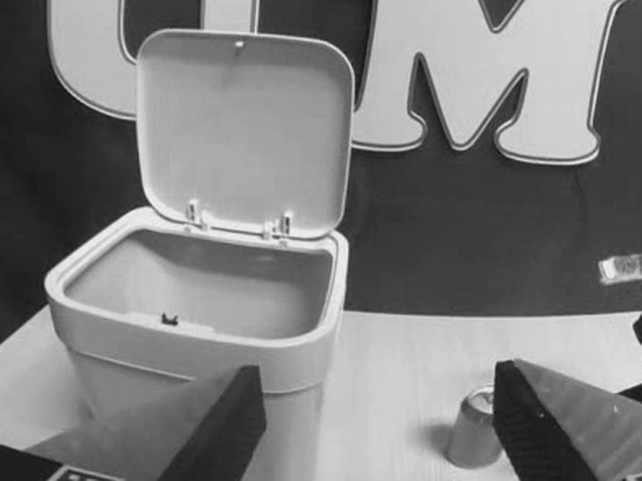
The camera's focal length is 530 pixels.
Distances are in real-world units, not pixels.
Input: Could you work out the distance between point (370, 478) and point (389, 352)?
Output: 25.9cm or so.
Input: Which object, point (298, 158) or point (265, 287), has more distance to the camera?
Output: I think point (265, 287).
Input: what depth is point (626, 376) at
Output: It's 66.7cm away.
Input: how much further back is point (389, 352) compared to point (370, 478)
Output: Approximately 22.6cm.
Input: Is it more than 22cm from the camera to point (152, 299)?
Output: Yep.
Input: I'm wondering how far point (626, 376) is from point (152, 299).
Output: Around 65.4cm, point to point.
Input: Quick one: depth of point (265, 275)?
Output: 51.3cm.
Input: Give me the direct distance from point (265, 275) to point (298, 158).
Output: That's roughly 14.3cm.
